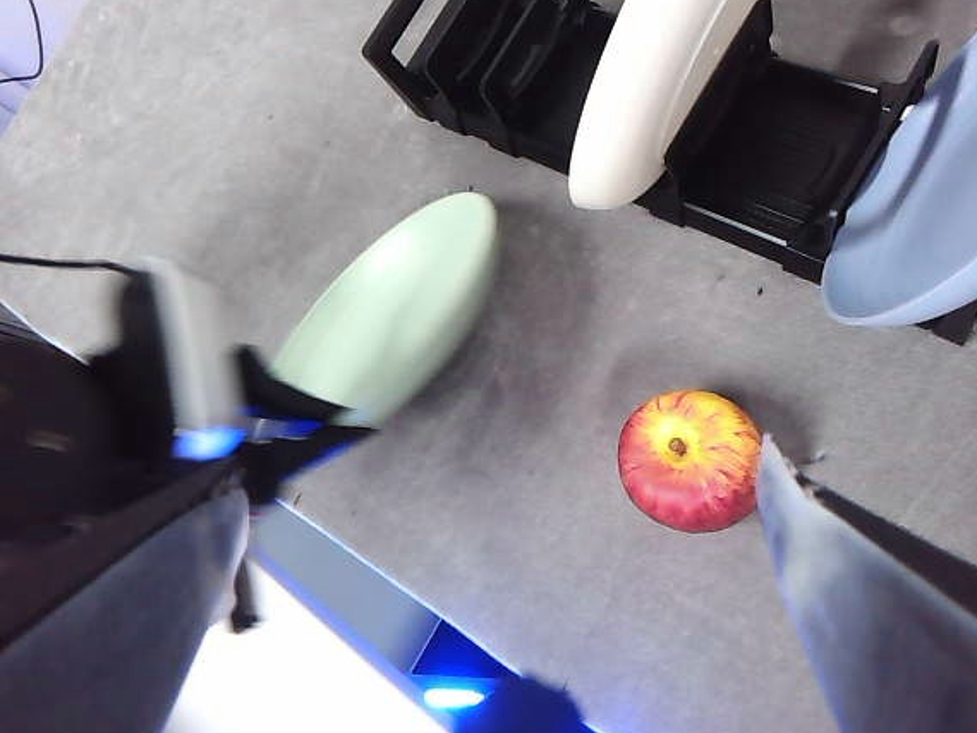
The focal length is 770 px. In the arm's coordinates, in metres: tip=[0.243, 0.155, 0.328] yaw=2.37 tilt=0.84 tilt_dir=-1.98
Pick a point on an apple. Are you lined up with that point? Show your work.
Apple: pixel (691, 445)
Where the gripper would land if lowered vertically: (721, 603)
Gap right in the image ≈ 0.000 m
Gap up in the image ≈ 0.069 m
Image right, in the arm's axes = (cos(yaw), sin(yaw)) = (cos(2.37), sin(2.37)) = (-0.717, 0.697)
Image up, in the arm's axes = (-sin(yaw), cos(yaw)) = (-0.697, -0.717)
Move = gap right × image right + gap up × image up = 0.000 × (-0.717, 0.697) + 0.069 × (-0.697, -0.717) = (-0.048, -0.049) m
Goal = tip + move = (0.243, 0.155) + (-0.048, -0.049) = (0.195, 0.106) m
Length of the move = √((-0.048)² + (-0.049)²) = 0.069 m
Lined up (within 0.02 m)? 0.069 ≥ 0.02, so no
